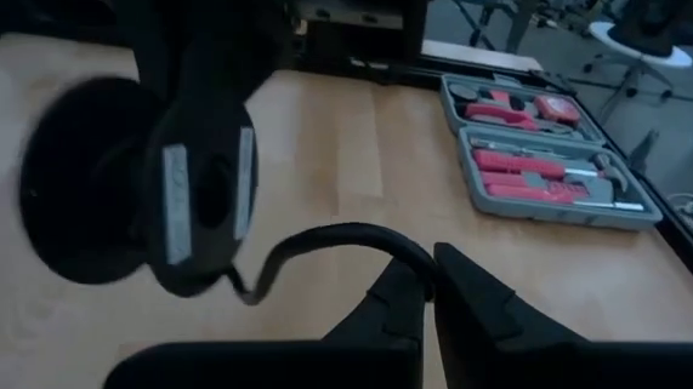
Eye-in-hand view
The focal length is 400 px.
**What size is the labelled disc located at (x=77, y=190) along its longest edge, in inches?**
About 2.3in

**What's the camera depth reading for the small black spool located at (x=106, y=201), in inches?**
About 4.5in

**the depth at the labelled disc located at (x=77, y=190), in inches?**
About 4.2in

